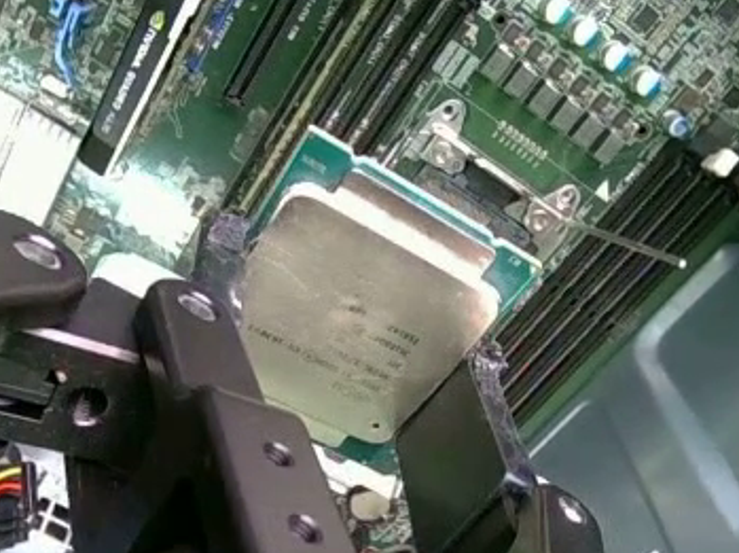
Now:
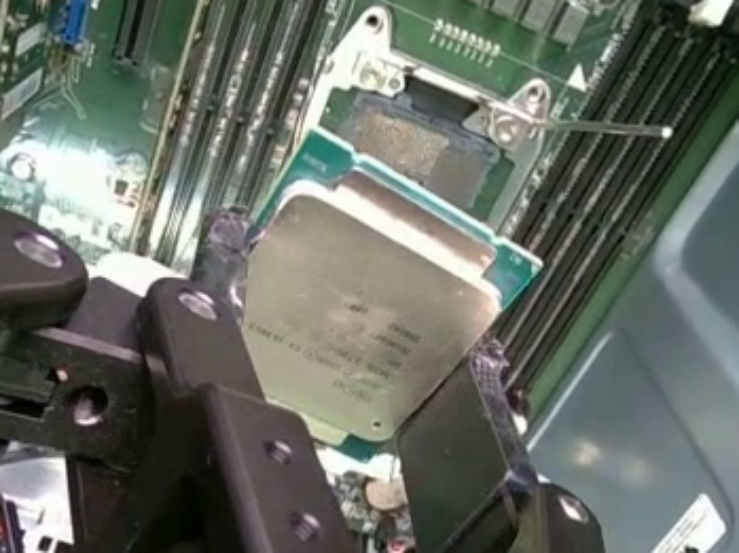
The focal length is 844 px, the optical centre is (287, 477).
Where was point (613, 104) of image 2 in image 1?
[625, 220]
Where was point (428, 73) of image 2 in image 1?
[486, 162]
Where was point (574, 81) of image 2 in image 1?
[600, 192]
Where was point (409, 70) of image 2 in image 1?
[471, 157]
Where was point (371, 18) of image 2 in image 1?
[448, 107]
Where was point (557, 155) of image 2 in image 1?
[574, 250]
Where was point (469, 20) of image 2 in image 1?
[528, 126]
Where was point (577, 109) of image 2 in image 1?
[597, 215]
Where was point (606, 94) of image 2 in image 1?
[623, 210]
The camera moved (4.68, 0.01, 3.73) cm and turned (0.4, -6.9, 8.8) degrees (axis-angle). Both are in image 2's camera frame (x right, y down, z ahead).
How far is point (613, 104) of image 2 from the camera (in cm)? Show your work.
In image 1: (625, 220)
Lens distortion: small
Corrected for the turn = (625, 220) rotated by (-0.4, 6.9, -8.8) degrees = (702, 153)
Disparity in x = 702 - 613 = 89 px
Pixels from centre = 702 - 287 = 415 px
Depth = (focal length * move right - pixels from centre * move ahead) / disparity = (844 * 4.68 - 415 * 3.73) / 89 = (3949.92 - 1547.95) / 89 = 2401.97 / 89 = 27.0 cm
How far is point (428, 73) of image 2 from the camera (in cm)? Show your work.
In image 1: (486, 162)
Lens distortion: small
Corrected for the turn = (486, 162) rotated by (-0.4, 6.9, -8.8) degrees = (543, 123)
Disparity in x = 543 - 428 = 115 px
Pixels from centre = 543 - 287 = 256 px
Depth = (focal length * move right - pixels from centre * move ahead) / disparity = (844 * 4.68 - 256 * 3.73) / 115 = (3949.92 - 954.88) / 115 = 2995.04 / 115 = 26.0 cm
